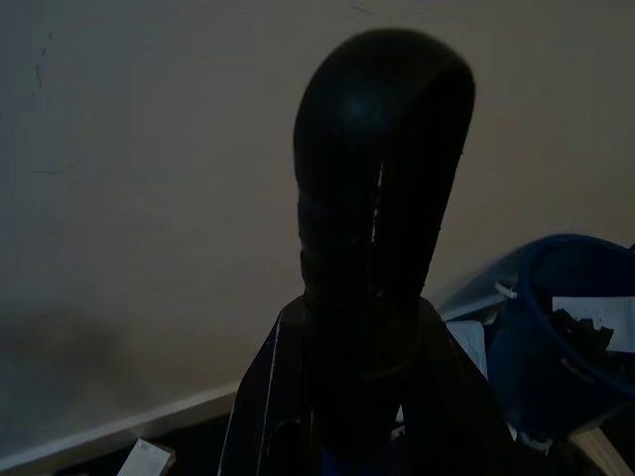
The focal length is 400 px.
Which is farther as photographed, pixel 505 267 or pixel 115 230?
pixel 505 267

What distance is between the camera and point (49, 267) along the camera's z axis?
321 mm

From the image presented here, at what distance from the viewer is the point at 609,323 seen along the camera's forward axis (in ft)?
2.095

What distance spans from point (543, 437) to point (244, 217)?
25.83 inches

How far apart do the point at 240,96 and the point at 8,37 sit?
128 mm

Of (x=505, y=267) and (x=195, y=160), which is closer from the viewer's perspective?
(x=195, y=160)

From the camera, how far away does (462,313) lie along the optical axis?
0.718 meters

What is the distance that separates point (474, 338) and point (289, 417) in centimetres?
71.4

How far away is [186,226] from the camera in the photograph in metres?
0.343

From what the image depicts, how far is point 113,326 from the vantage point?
0.401 meters

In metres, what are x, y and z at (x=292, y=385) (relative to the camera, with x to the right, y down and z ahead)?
(-0.004, 0.025, 0.066)

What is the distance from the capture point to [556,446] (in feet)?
2.247

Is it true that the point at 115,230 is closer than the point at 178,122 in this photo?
No

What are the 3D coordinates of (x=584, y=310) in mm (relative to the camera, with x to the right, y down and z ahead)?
(438, 130, 661)

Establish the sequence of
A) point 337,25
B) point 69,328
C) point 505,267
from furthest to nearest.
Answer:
point 505,267 > point 69,328 > point 337,25

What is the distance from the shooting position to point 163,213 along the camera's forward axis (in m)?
0.326

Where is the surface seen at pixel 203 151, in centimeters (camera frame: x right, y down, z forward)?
(-8.6, -6.1, 29.9)

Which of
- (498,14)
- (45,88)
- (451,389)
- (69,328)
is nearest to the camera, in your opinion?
(451,389)

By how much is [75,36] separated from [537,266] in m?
0.657

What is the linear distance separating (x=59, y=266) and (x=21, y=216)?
56mm

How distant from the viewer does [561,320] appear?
66.5 cm

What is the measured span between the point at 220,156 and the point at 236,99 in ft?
0.154

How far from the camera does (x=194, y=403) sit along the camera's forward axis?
585mm
